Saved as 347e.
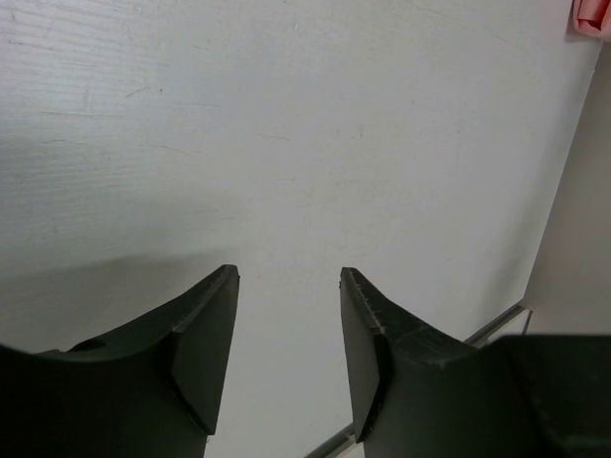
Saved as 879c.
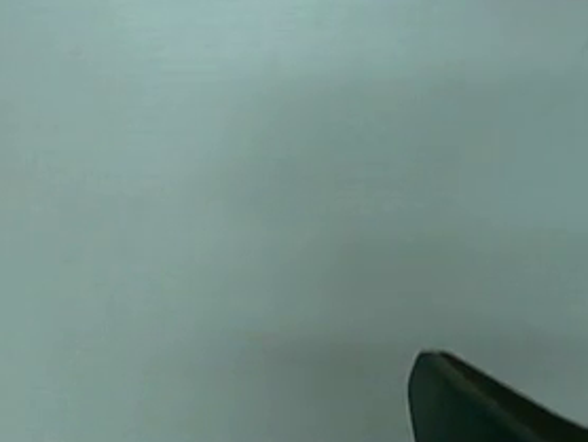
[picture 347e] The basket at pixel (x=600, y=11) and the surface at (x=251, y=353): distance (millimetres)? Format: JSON {"value_mm": 545}
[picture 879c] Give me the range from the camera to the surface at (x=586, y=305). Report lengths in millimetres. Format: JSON {"value_mm": 311}
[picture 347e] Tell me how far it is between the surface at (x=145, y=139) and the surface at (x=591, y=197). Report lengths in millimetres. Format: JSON {"value_mm": 720}
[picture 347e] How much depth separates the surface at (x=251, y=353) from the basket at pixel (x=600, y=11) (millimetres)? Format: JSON {"value_mm": 196}
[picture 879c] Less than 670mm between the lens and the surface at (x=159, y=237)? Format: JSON {"value": true}
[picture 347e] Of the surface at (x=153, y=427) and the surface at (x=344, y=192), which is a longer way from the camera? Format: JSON {"value": "surface at (x=344, y=192)"}
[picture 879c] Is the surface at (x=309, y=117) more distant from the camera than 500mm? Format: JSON {"value": false}
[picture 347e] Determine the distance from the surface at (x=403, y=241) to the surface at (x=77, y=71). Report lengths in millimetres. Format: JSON {"value_mm": 282}
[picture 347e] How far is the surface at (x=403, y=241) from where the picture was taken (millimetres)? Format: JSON {"value_mm": 355}
